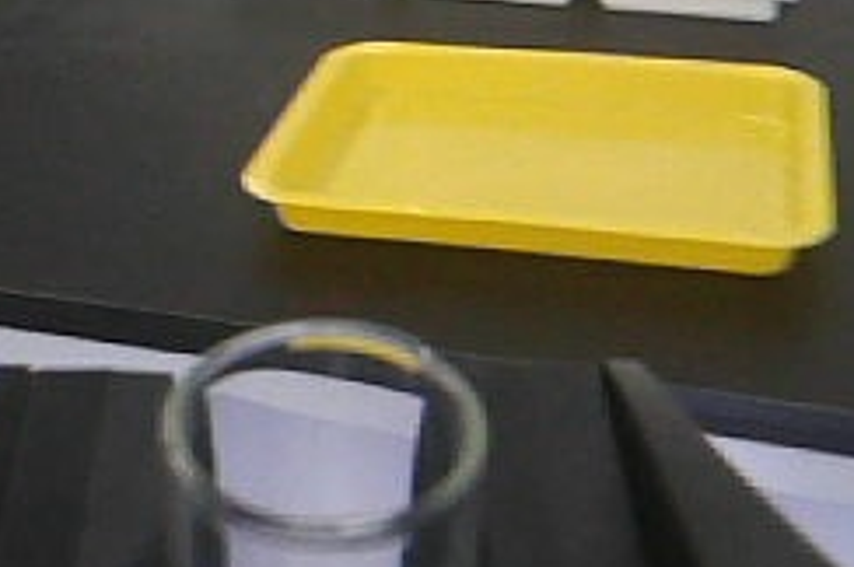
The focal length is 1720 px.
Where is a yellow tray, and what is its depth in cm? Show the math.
Position in the image: (530, 152)
Opposite edges: (267, 134), (832, 174)
Apparent span = sqrt((832 - 267)^2 + (174 - 134)^2) = 566 px
True span: about 33.9 cm
Depth = focal length * true span / apparent span = 1720 * 33.9 / 566 = 103.0 cm
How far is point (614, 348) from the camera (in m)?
0.893
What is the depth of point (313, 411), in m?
0.110
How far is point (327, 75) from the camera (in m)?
1.183
